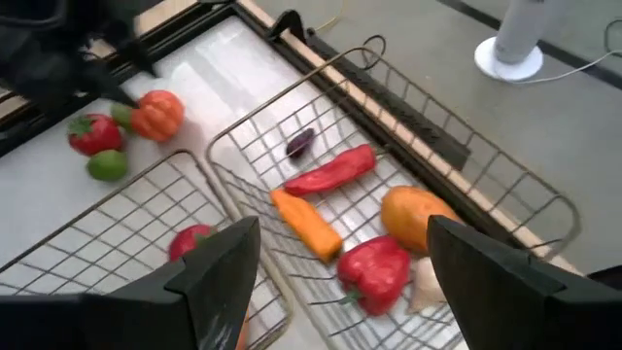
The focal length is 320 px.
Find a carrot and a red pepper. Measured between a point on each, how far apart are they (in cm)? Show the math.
Carrot: pixel (321, 238), depth ≈ 36.7 cm
Red pepper: pixel (353, 163), depth ≈ 40.2 cm
Difference in the image plane ≈ 9.6 cm
Depth difference = 40.2 − 36.7 = 3.5 cm
Straight-line distance = √(difference in the image plane² + depth difference²) = √(9.6² + 3.5²) = 10.2 cm
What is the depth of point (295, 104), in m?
0.51
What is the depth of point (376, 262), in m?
0.32
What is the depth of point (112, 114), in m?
0.52
